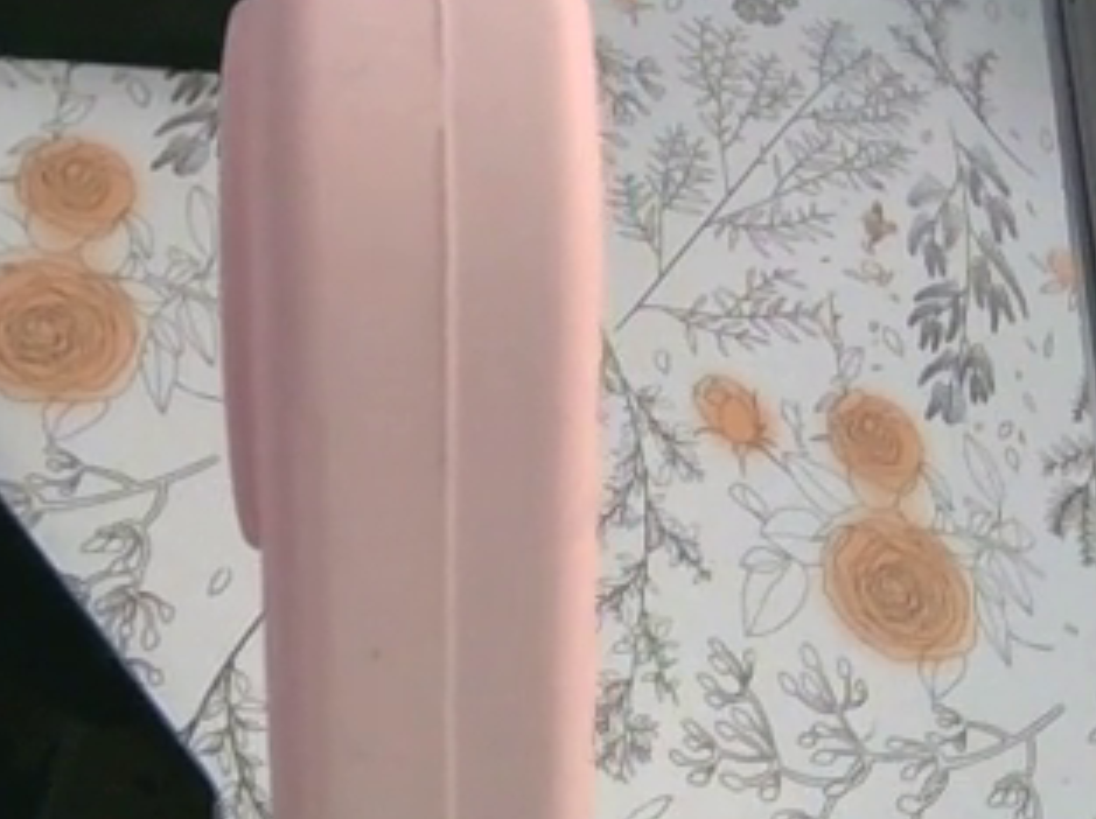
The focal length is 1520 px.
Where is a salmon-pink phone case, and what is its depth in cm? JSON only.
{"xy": [411, 117], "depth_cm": 5.4}
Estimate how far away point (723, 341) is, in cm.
38.1
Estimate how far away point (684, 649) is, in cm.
33.1
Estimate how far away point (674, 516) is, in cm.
34.9
